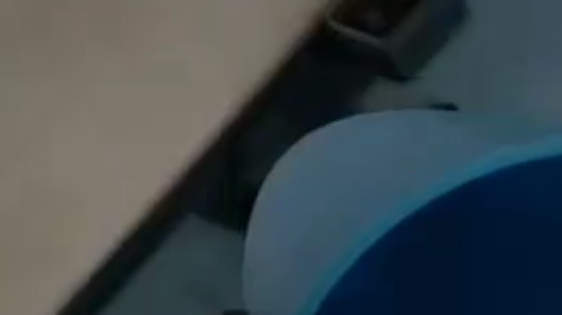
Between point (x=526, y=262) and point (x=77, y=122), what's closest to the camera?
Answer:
point (x=526, y=262)
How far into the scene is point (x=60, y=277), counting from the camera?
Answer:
0.304 metres
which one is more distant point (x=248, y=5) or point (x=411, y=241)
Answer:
point (x=248, y=5)
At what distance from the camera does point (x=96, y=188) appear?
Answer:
0.301 metres
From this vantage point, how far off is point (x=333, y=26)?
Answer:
0.331 metres
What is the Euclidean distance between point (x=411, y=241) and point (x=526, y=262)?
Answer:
0.026 metres
